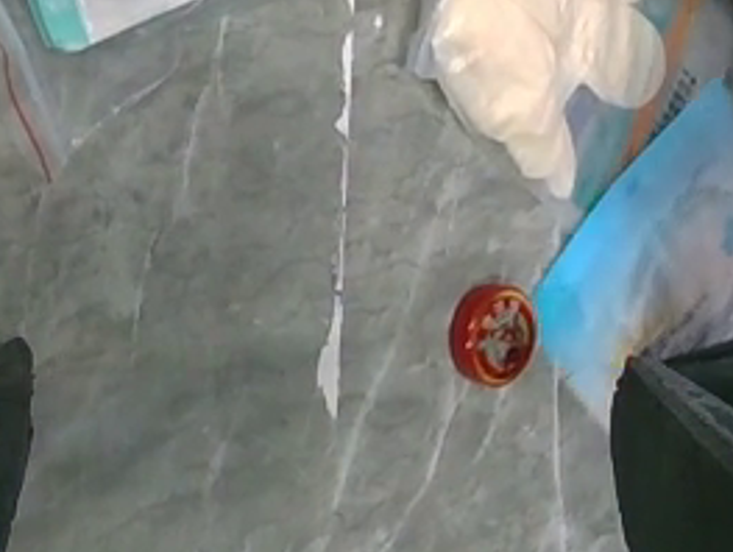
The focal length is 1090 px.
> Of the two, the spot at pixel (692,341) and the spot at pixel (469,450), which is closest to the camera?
The spot at pixel (469,450).
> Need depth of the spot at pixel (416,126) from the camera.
Roughly 25.6 centimetres.
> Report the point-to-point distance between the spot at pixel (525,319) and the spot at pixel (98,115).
Roughly 12.9 centimetres.
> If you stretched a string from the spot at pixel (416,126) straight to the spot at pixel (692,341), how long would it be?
Roughly 14.1 centimetres.
